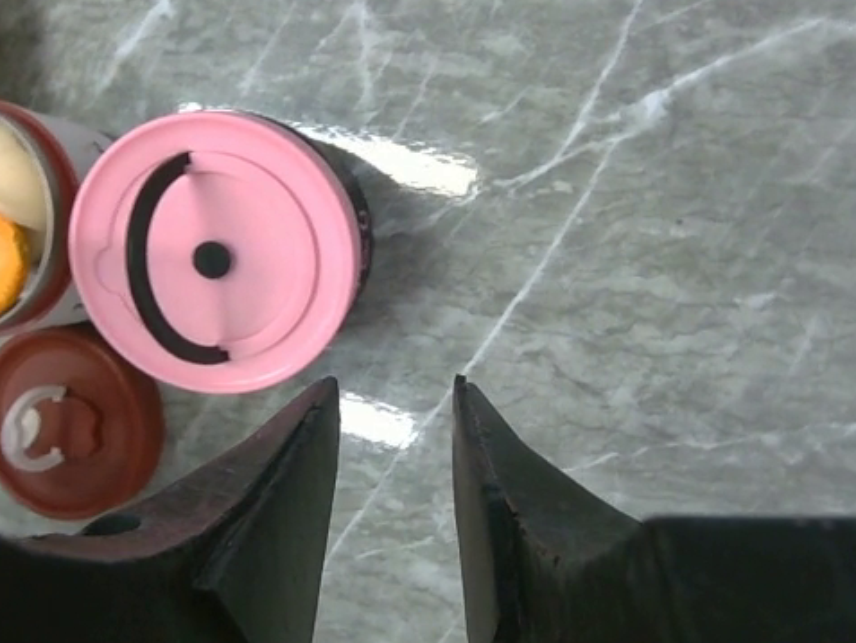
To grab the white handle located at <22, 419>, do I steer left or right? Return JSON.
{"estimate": "left"}
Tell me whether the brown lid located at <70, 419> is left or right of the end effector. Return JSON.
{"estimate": "left"}
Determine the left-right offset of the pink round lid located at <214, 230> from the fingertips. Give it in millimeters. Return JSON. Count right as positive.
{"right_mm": -81}
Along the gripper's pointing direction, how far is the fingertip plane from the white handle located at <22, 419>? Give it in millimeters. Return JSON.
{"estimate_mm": 127}
